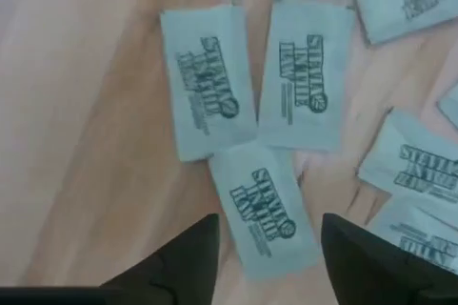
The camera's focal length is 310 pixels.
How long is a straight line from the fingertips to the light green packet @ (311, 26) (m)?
0.085 metres
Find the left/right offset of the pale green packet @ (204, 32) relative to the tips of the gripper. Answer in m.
0.026 metres to the left
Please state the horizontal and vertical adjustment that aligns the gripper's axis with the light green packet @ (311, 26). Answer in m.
0.019 metres to the right and 0.068 metres up
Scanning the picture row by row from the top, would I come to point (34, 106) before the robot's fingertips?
yes
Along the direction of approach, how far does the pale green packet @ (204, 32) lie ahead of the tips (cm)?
4.4 centimetres
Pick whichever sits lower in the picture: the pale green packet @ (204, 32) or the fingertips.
the fingertips
